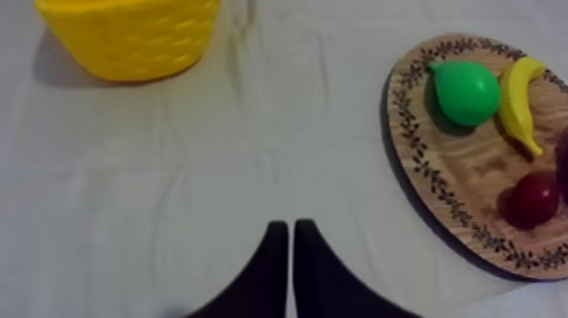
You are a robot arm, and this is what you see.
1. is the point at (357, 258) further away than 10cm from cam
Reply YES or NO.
YES
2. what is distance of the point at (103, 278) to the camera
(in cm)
~29.0cm
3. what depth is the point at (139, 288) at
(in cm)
~29.0cm
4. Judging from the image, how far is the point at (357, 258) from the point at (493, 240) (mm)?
~135mm
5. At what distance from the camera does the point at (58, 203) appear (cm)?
~32.1cm
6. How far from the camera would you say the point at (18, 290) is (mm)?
~272mm
